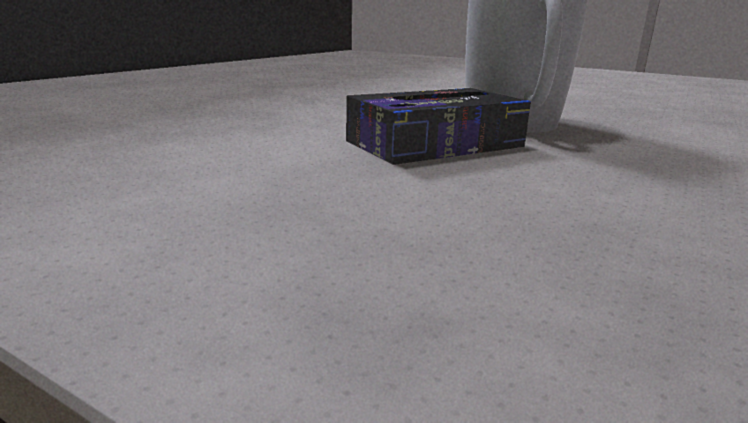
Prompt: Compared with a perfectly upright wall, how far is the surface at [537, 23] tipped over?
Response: ~2 deg

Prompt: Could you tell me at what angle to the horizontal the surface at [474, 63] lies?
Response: ~86 deg

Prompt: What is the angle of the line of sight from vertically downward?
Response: ~68 deg

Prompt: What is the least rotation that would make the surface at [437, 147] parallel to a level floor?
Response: ~90 deg

